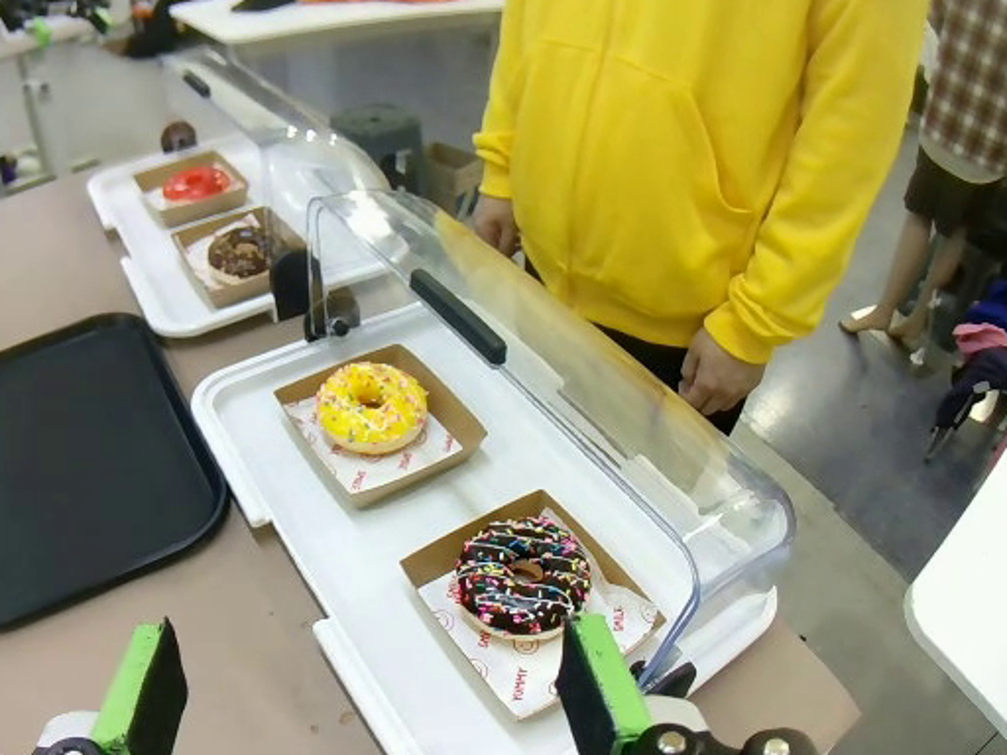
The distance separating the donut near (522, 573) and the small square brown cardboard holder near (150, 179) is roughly 804 mm.
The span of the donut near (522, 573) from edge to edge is 90 mm.
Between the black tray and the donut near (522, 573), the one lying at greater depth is the black tray.
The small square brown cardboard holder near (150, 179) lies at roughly 954 mm from the camera.
